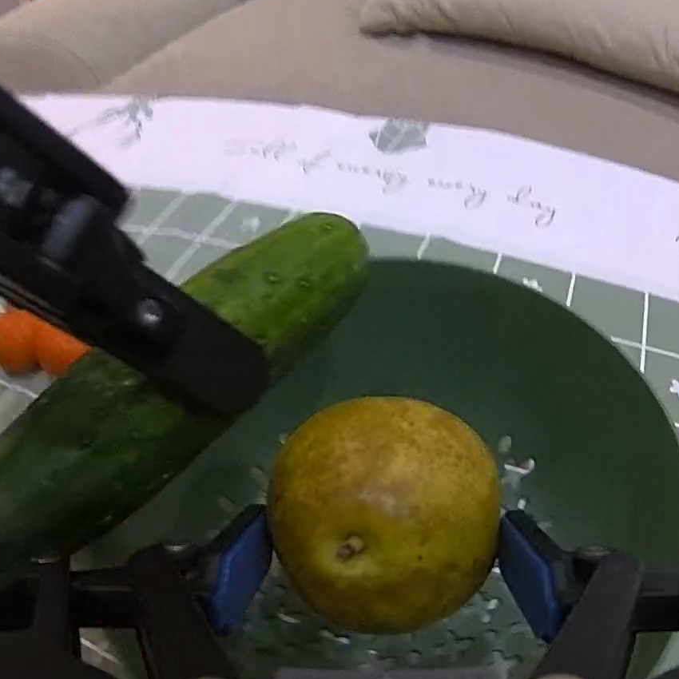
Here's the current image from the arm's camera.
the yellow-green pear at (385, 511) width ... 49 mm.
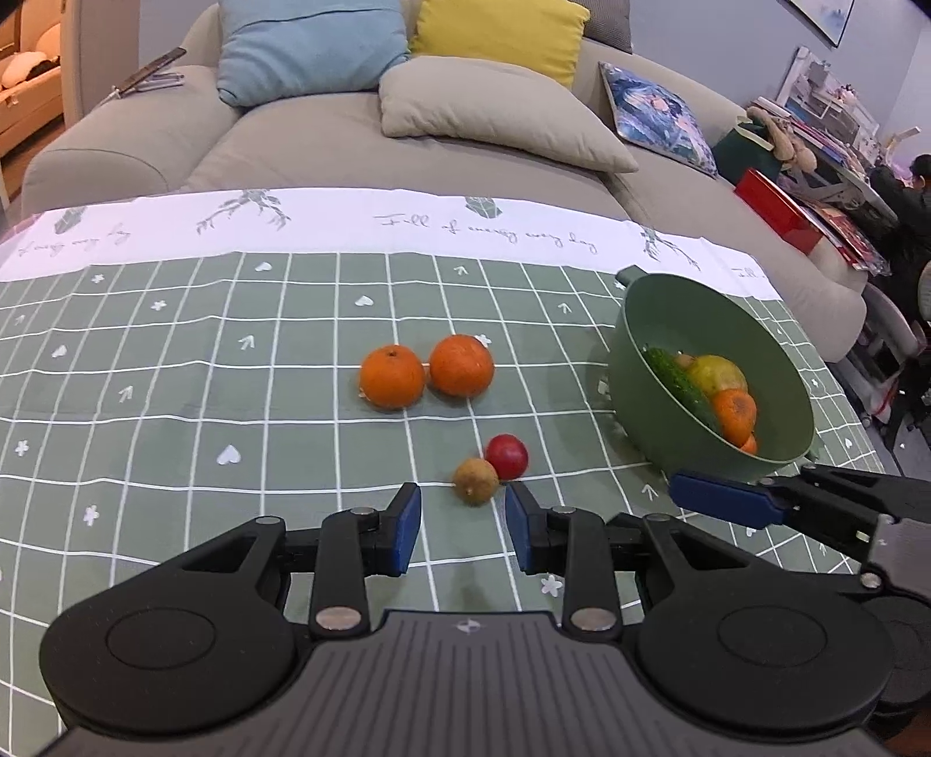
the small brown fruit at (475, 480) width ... 27 mm.
